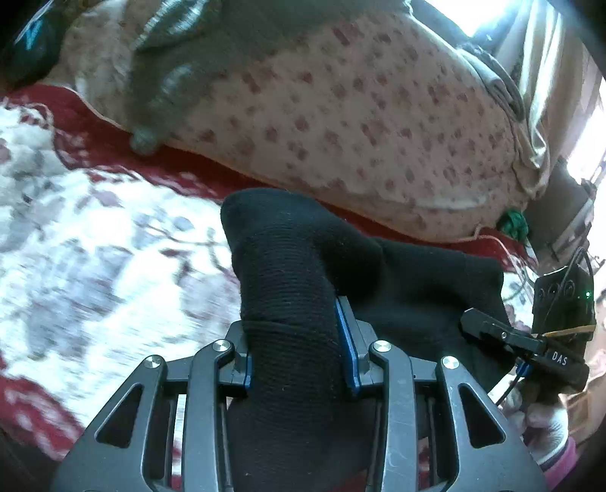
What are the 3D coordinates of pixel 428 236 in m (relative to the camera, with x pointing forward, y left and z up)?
(0.519, -0.321, 0.028)

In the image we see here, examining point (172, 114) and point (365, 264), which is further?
point (172, 114)

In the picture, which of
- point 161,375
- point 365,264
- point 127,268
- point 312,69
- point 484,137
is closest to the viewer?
point 161,375

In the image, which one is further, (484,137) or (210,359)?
(484,137)

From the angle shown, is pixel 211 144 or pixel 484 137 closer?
pixel 211 144

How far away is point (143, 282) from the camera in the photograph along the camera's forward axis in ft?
0.573

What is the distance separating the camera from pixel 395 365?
67mm

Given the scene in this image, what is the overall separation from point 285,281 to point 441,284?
11.8 centimetres

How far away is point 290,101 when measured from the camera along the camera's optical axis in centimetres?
37.4

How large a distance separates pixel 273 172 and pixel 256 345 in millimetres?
371

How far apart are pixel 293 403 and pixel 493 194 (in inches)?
30.75

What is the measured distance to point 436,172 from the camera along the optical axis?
18.89 inches

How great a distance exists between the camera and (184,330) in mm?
165

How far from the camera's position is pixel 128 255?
0.181 metres

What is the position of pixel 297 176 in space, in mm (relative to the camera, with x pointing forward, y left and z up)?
(416, 6, 130)

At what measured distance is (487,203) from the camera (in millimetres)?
520

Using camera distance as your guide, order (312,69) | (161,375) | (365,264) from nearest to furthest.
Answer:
(161,375) → (365,264) → (312,69)

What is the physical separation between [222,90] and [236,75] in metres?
0.041

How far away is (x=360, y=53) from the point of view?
34.8 cm

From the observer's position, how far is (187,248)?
0.740ft

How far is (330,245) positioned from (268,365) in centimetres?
6.0

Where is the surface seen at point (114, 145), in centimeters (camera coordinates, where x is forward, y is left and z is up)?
(29.3, 33.9, 18.6)

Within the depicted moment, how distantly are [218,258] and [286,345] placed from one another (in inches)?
7.02
